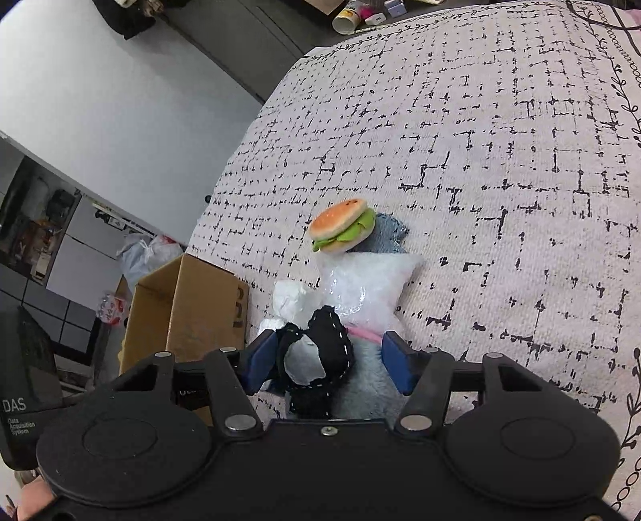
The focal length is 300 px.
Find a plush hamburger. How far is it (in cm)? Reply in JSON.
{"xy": [345, 223], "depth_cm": 21.5}
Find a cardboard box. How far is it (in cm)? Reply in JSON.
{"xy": [190, 306], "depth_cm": 27.5}
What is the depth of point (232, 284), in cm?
32.5
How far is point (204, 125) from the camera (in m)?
1.33
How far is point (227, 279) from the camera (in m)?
0.32
